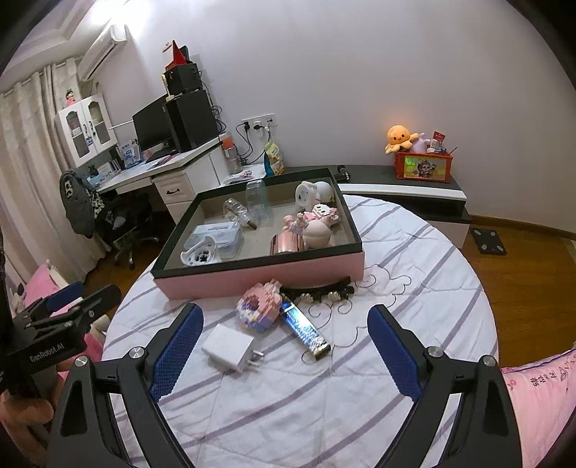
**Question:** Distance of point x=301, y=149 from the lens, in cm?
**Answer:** 135.6 centimeters.

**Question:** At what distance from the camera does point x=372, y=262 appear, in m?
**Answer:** 0.275 meters.

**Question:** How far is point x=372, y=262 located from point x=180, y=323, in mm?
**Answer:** 248 millimeters.

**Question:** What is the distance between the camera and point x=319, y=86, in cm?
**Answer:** 104.5 centimeters.

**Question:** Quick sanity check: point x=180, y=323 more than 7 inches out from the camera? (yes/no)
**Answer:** No.

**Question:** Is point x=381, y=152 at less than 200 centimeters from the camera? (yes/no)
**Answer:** Yes.

